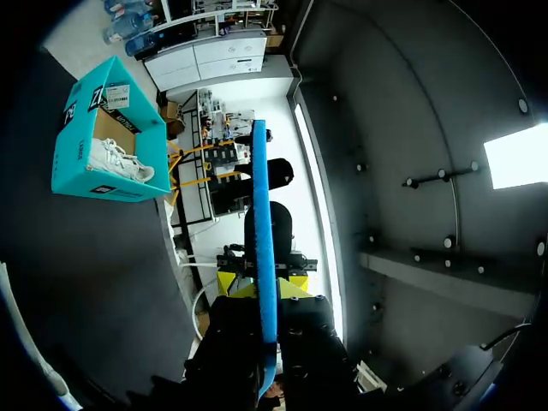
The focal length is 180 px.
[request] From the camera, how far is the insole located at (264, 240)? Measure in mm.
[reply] Approx. 70 mm.
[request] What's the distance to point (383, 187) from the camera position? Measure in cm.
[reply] Approx. 245.6 cm.
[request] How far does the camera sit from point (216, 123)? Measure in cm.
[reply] Approx. 306.0 cm.
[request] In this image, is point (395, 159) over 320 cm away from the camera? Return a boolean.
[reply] False
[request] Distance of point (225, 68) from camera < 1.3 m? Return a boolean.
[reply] False
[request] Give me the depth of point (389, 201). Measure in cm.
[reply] Approx. 237.6 cm.
